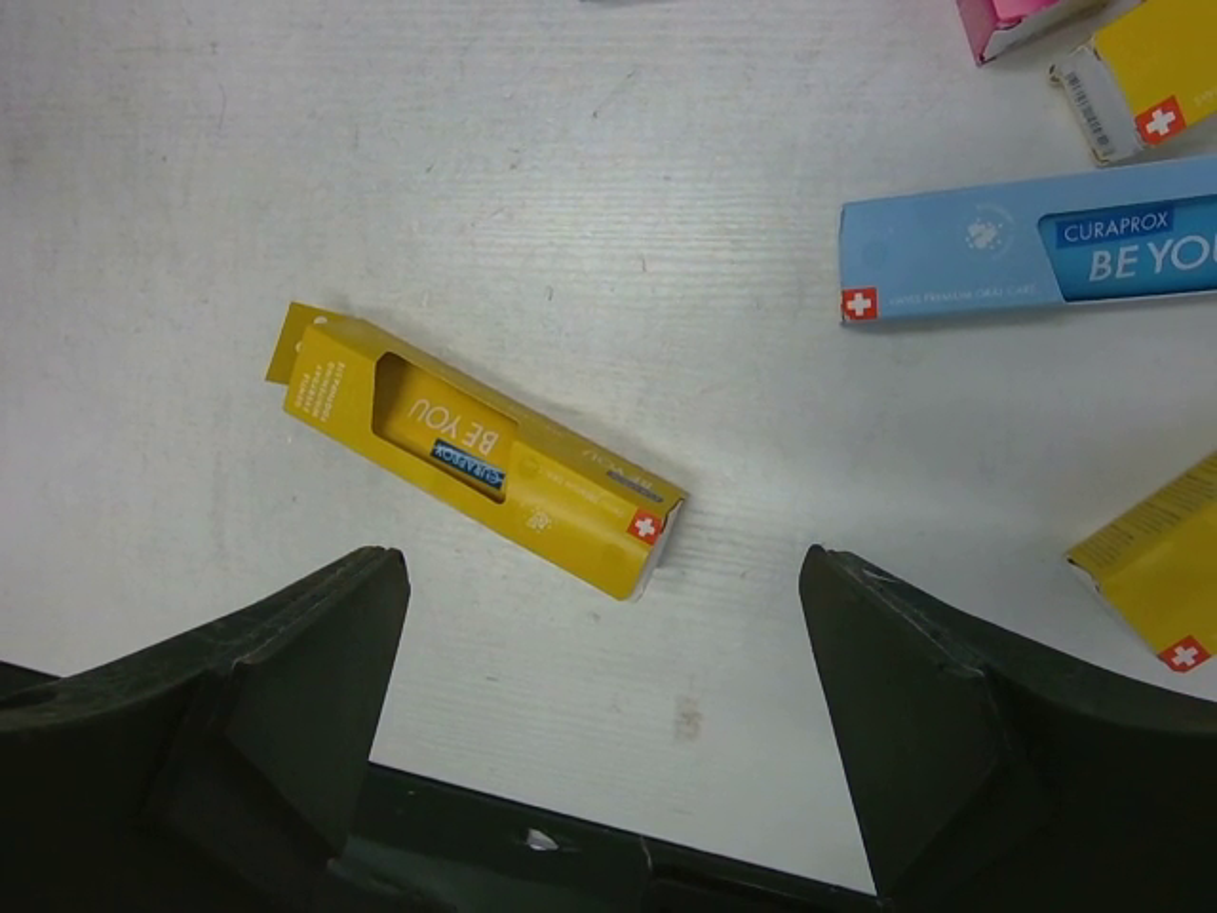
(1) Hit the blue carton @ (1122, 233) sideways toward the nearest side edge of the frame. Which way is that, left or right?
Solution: right
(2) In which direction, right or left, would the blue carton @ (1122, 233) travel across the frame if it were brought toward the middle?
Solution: left
